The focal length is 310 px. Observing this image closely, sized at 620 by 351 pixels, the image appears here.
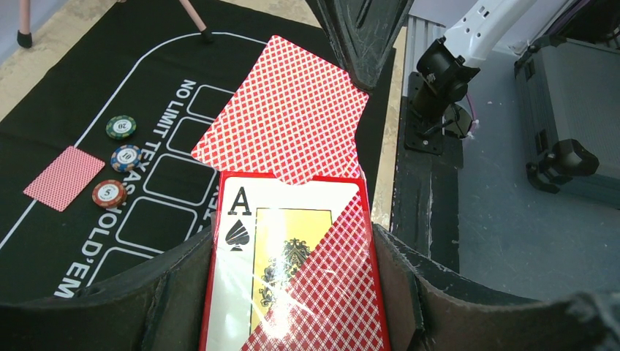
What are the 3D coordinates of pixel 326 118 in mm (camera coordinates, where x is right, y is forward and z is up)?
(6, 161, 30)

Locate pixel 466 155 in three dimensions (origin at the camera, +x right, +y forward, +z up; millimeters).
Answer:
(282, 584, 42)

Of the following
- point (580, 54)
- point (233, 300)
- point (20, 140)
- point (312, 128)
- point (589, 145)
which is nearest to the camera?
point (233, 300)

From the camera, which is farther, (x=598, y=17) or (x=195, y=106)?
(x=598, y=17)

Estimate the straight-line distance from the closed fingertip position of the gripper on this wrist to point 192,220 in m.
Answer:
0.353

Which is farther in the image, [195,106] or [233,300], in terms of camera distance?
[195,106]

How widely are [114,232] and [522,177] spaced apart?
0.683 meters

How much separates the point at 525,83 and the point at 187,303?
0.772 meters

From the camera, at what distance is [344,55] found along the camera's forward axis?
0.176 meters

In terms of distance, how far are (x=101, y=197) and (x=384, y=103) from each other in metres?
0.505

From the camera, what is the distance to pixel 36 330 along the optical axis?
47 millimetres

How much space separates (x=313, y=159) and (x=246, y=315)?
7.2cm

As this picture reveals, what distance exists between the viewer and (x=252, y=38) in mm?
653

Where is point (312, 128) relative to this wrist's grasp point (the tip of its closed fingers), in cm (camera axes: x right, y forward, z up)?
(0.7, 0.7, 4.9)

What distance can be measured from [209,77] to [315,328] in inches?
22.62

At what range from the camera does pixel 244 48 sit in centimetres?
63.6

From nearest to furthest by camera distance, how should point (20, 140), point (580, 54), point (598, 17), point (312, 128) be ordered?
point (312, 128) < point (20, 140) < point (580, 54) < point (598, 17)

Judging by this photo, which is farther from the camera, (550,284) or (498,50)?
(498,50)

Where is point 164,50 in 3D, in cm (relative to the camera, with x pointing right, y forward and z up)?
(-29.2, 60.2, 24.6)

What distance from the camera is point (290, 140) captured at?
5.86 inches

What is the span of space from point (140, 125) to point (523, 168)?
0.688 metres

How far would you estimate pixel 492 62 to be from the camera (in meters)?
0.725

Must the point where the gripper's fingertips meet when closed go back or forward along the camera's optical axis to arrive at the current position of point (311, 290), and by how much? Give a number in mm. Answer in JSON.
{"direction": "back", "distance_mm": 38}

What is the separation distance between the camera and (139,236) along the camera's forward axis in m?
0.434

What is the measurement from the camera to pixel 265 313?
0.104 m

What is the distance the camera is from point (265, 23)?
0.683 meters

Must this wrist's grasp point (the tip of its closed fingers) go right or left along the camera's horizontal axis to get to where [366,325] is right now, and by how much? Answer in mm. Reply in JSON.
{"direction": "right", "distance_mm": 26}
